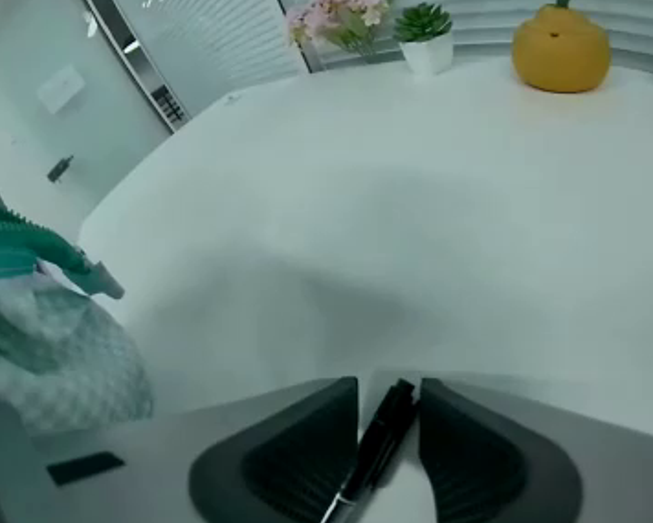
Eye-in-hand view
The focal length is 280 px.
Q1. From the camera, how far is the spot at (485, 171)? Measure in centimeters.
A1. 16.6

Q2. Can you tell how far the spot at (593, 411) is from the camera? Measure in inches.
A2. 2.7

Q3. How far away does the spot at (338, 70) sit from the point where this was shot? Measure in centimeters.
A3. 46.3

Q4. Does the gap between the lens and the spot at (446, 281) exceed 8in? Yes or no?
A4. No

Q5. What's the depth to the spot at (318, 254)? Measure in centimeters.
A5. 19.2

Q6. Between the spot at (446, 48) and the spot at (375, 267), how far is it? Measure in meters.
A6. 0.311

